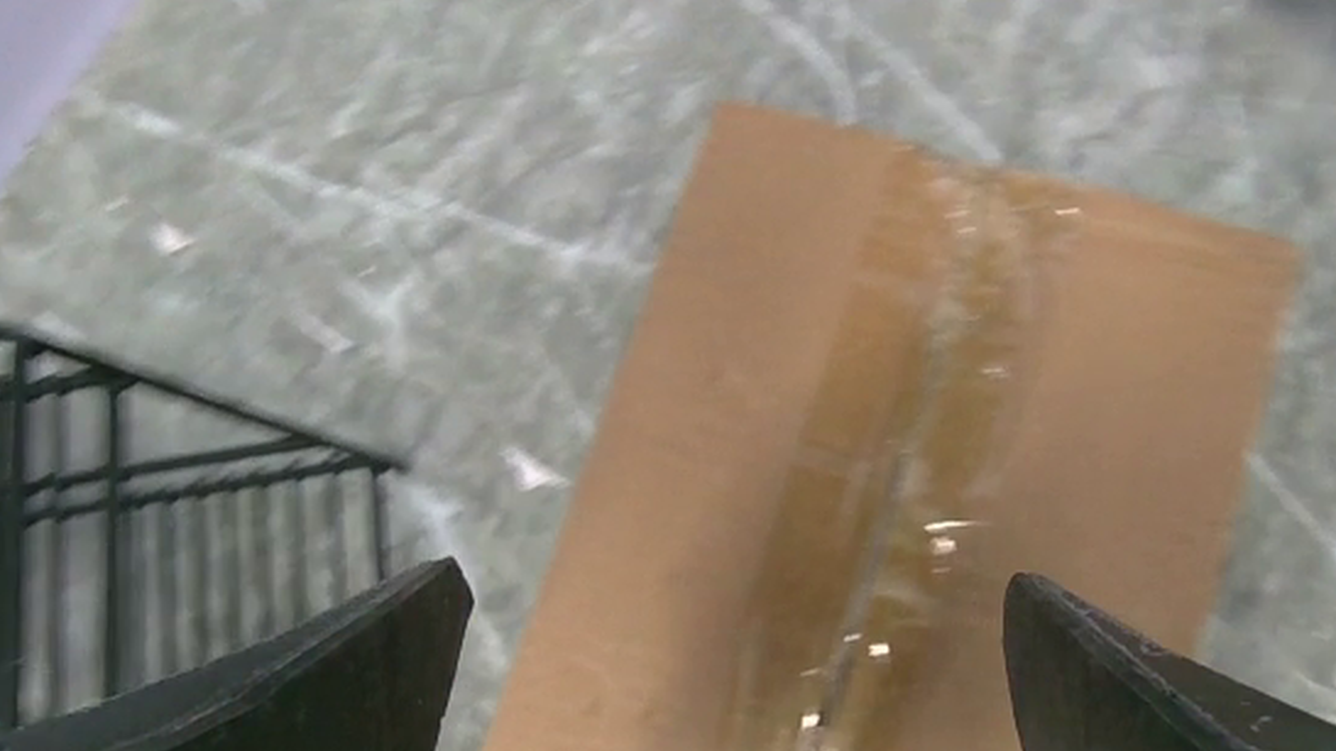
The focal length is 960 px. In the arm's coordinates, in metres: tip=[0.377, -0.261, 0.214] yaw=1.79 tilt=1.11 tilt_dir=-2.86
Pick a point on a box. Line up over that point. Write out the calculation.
Box: at (1109, 497)
Where the gripper would land: (794, 633)
Offset right in the picture ≈ 0.078 m
Offset up in the picture ≈ 0.034 m
Picture right, in the arm's axes = (cos(yaw), sin(yaw)) = (cos(1.79), sin(1.79)) = (-0.217, 0.976)
Picture up, in the arm's axes = (-sin(yaw), cos(yaw)) = (-0.976, -0.217)
Move = offset right * picture right + offset up * picture up = 0.078 * (-0.217, 0.976) + 0.034 * (-0.976, -0.217) = (-0.050, 0.069) m
New position = tip + move = (0.377, -0.261) + (-0.050, 0.069) = (0.327, -0.192) m
Distance to move = sqrt((-0.050)^2 + 0.069^2) = 0.085 m
Lined up before moving (within 0.02 m)? 0.085 >= 0.02, so no
